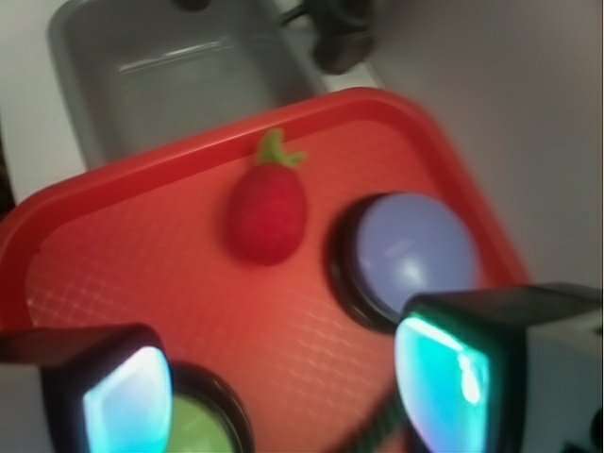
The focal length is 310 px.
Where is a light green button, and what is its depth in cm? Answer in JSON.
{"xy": [204, 429], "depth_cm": 12.6}
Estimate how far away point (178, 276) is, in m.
0.169
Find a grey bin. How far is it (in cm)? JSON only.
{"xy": [179, 72], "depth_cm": 26.4}
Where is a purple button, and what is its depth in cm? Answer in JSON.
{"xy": [414, 253], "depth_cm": 16.0}
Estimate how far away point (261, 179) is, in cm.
15.3
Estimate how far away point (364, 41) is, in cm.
20.9
